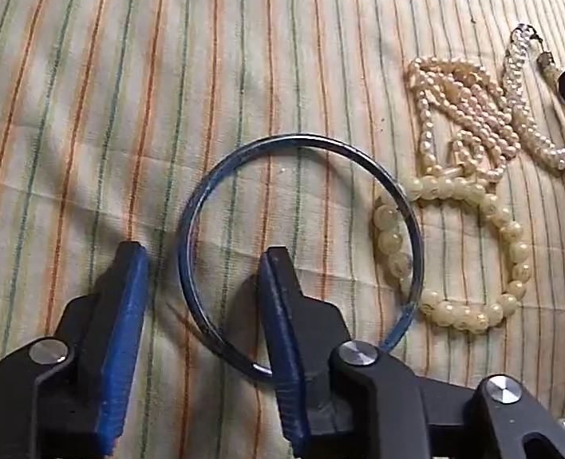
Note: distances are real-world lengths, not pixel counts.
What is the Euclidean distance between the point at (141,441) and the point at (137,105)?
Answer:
Taking depth into account, the point at (141,441) and the point at (137,105) are 8.9 cm apart.
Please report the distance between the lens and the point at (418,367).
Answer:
Along the camera's viewing axis, the point at (418,367) is 14.5 cm out.
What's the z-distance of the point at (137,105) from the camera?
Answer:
Seen from the camera, the point at (137,105) lies at a depth of 12.7 cm.
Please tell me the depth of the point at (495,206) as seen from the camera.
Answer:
The point at (495,206) appears at a camera distance of 17.1 cm.
